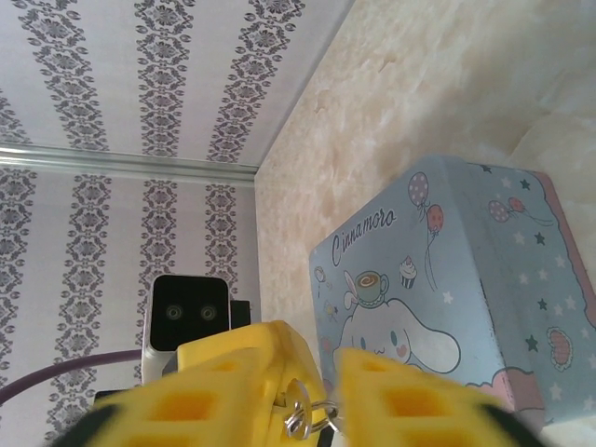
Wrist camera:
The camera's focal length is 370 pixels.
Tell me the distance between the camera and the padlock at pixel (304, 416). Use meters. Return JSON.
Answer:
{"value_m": 0.114}
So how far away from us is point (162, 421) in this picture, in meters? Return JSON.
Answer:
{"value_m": 0.060}
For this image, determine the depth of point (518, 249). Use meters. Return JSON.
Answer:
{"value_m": 0.168}
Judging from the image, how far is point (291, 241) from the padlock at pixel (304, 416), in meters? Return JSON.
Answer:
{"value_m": 0.476}
